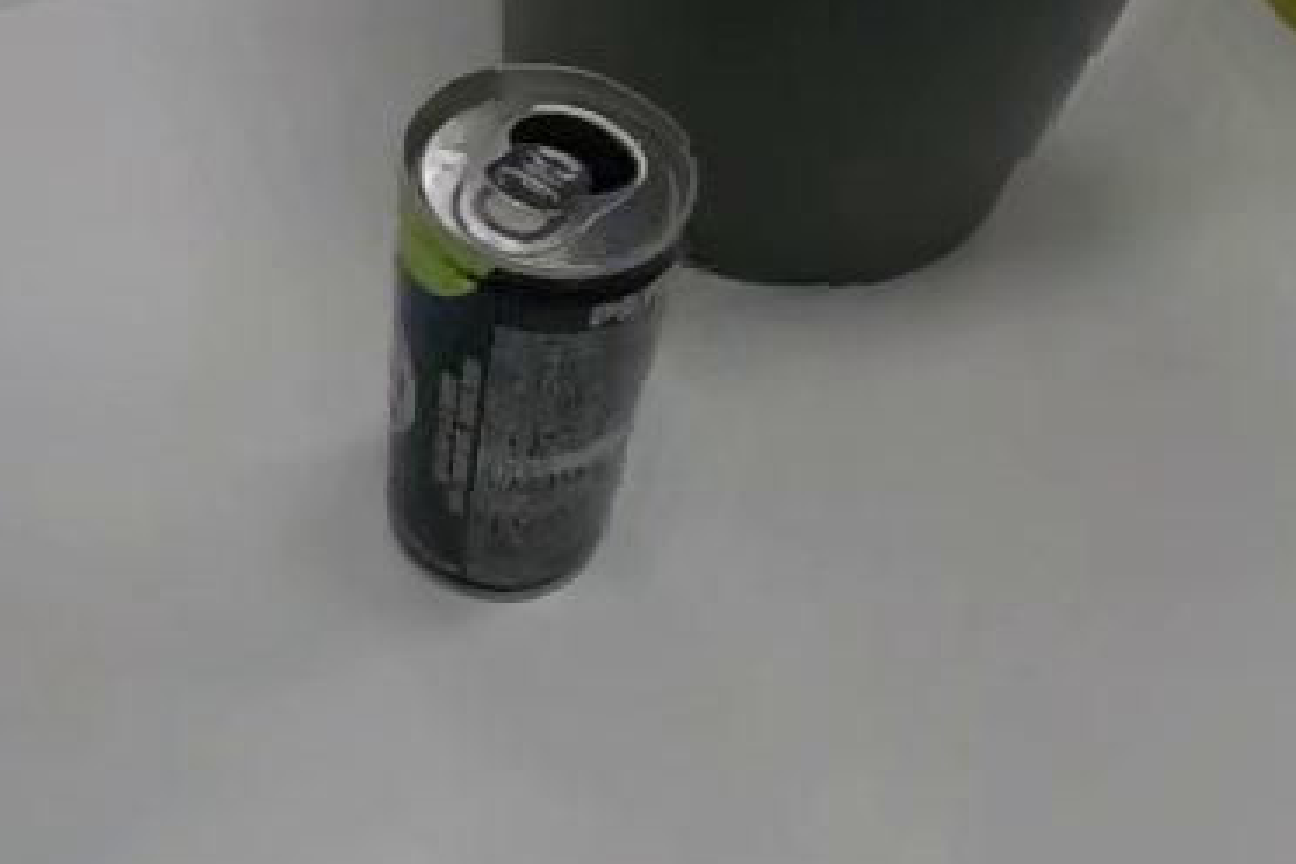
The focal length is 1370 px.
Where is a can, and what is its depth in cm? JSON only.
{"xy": [534, 249], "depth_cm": 23.3}
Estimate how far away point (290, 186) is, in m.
0.371
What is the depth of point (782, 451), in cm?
34.2
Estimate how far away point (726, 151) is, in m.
0.338
